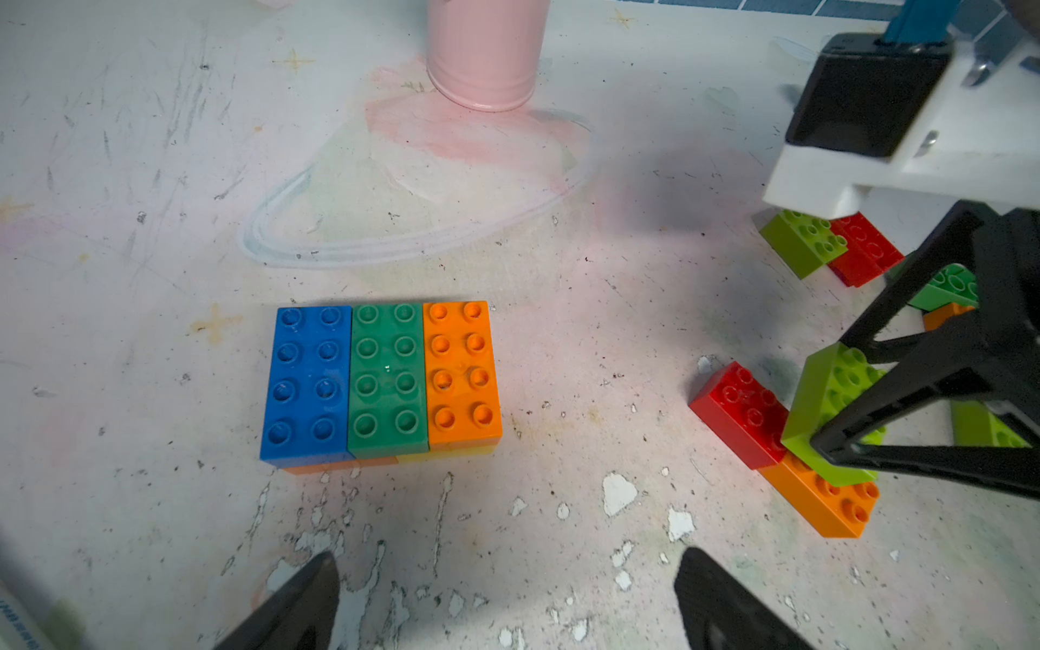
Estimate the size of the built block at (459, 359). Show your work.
Physical size ≈ 6.4 cm
Edges: (456, 302), (466, 447)
Size in pixels = sqrt((466 - 456)^2 + (447 - 302)^2) = 145 px
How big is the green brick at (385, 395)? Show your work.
Physical size ≈ 6.5 cm
Edges: (381, 305), (388, 456)
Size in pixels = sqrt((388 - 381)^2 + (456 - 305)^2) = 151 px
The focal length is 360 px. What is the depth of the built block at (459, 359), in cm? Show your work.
Depth = focal length * physical size / size in pixels = 360 * 6.4 / 145 = 15.9 cm
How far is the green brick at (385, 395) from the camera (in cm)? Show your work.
Depth = focal length * physical size / size in pixels = 360 * 6.5 / 151 = 15.5 cm
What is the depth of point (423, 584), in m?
0.17
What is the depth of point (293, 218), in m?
0.23
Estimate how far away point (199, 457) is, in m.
0.17
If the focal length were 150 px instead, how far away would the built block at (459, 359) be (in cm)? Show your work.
Depth = focal length * physical size / size in pixels = 150 * 6.4 / 145 = 6.6 cm
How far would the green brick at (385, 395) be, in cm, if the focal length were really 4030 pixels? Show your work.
Depth = focal length * physical size / size in pixels = 4030 * 6.5 / 151 = 173.5 cm
